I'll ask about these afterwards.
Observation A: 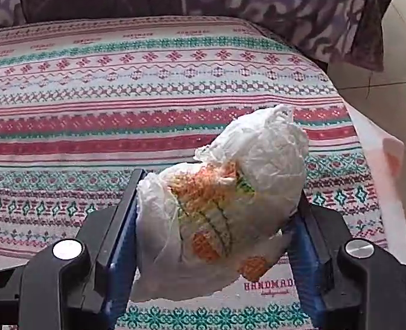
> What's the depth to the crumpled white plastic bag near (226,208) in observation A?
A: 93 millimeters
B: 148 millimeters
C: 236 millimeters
A
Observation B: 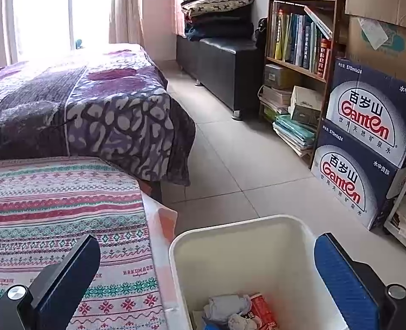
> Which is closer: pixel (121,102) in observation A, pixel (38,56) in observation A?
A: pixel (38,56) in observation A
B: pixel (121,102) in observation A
B
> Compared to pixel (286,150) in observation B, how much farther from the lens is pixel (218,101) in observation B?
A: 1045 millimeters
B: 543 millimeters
B
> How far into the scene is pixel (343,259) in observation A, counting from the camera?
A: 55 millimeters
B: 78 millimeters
B
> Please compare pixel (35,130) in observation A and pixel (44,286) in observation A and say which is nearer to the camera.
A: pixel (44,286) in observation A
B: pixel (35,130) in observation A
A
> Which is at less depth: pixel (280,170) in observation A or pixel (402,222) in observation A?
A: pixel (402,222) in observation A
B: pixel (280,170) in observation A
B
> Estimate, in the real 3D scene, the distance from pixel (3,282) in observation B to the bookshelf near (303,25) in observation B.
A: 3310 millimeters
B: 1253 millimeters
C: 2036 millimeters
B
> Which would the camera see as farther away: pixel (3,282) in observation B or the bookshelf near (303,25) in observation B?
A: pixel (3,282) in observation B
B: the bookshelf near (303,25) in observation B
B
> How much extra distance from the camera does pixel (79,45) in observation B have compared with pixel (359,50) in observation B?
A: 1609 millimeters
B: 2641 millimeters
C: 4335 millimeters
A
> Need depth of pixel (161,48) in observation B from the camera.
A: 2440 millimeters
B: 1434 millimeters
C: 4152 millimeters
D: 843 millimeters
A
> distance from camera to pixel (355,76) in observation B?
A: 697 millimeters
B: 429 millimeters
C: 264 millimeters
A
